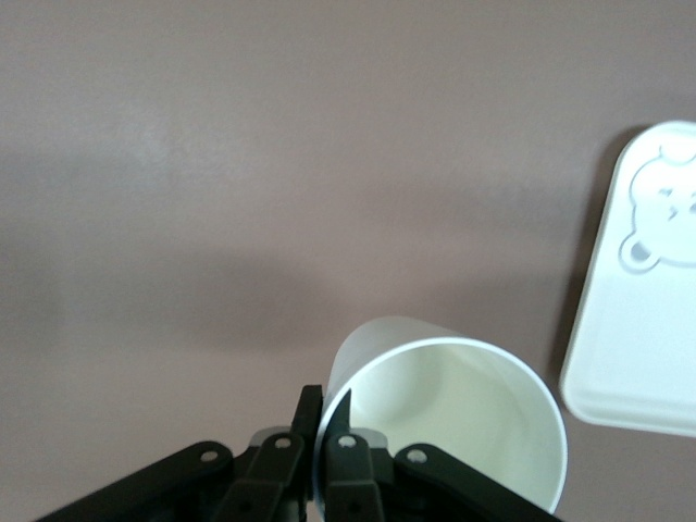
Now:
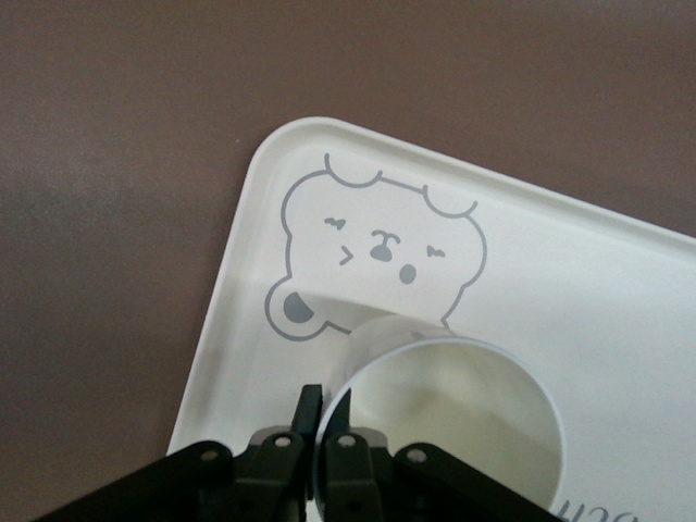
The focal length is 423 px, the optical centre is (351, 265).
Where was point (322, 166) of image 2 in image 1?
[657, 154]
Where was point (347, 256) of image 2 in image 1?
[673, 213]
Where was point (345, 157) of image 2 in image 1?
[674, 145]
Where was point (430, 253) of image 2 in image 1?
out of view
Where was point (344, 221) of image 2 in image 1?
[671, 190]
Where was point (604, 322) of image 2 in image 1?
out of view
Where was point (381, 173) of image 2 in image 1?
out of view
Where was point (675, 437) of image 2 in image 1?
out of view
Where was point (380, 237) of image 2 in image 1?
out of view
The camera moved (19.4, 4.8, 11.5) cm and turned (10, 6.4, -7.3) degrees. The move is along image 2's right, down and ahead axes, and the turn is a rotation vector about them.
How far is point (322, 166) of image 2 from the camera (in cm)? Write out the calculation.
Same point in image 1: (657, 154)
Lens distortion: small
Corrected for the turn = (657, 154) rotated by (-10, -6.4, 7.3) degrees = (591, 268)
Parallax in x = 591 - 322 = 269 px
Pixels from centre = 591 - 351 = 240 px
Depth = (focal length × move right - pixels from centre × move ahead) / parallax = (423 × 19.4 - 240 × 11.5) / 269 = (8206.2 - 2760) / 269 = 5446.2 / 269 = 20.2 cm
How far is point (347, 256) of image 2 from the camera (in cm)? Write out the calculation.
Same point in image 1: (673, 213)
Lens distortion: small
Corrected for the turn = (673, 213) rotated by (-10, -6.4, 7.3) degrees = (604, 324)
Parallax in x = 604 - 347 = 257 px
Pixels from centre = 604 - 351 = 253 px
Depth = (focal length × move right - pixels from centre × move ahead) / parallax = (423 × 19.4 - 253 × 11.5) / 257 = (8206.2 - 2909.5) / 257 = 5296.7 / 257 = 20.6 cm
